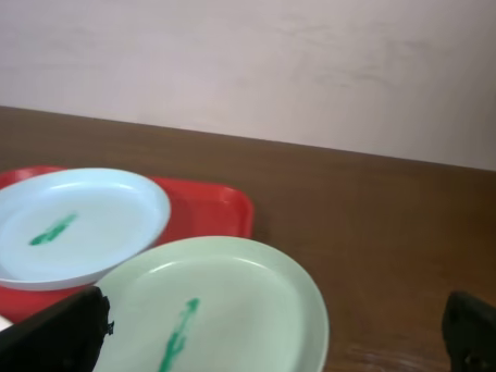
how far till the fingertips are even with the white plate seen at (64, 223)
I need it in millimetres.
Approx. 239 mm.
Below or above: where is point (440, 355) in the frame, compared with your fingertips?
In the frame, point (440, 355) is below the fingertips.
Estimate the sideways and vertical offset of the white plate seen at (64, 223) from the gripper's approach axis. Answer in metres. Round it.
To center the white plate seen at (64, 223) on the tool axis, the gripper moves 0.22 m to the left and 0.12 m down.
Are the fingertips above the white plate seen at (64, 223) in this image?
No.
